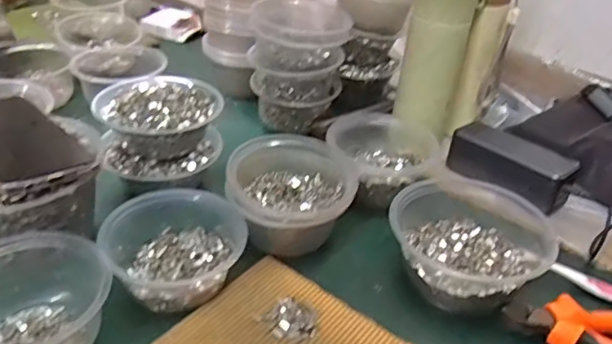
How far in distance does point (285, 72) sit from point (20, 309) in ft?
1.15

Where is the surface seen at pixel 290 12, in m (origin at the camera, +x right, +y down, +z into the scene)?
(-0.020, -0.201, 0.681)

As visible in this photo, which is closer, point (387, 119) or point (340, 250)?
point (340, 250)

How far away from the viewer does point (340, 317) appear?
432 mm

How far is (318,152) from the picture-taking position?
52.5 cm

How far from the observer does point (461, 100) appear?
0.64 meters

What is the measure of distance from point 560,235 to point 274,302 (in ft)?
0.97

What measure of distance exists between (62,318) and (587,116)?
583mm

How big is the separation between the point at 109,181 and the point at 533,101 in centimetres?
55.9

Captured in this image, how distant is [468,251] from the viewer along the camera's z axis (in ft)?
1.63

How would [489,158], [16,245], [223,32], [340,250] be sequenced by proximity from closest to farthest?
[16,245] → [340,250] → [489,158] → [223,32]

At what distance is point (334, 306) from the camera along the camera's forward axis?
440mm

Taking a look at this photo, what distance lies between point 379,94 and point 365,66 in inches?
2.34

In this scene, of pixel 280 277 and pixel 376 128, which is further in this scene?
pixel 376 128

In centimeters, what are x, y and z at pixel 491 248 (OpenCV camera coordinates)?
(16.9, 6.9, 49.0)

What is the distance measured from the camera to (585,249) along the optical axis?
51.9cm

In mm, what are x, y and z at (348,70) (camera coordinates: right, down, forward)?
(55, -131, 696)

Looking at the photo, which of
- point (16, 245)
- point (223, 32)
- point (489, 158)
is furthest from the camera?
point (223, 32)

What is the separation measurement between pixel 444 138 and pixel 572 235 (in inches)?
7.70

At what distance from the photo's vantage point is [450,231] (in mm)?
511

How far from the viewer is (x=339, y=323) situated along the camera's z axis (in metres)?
0.43

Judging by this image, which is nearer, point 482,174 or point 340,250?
point 340,250

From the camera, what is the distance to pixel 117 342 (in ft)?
1.34
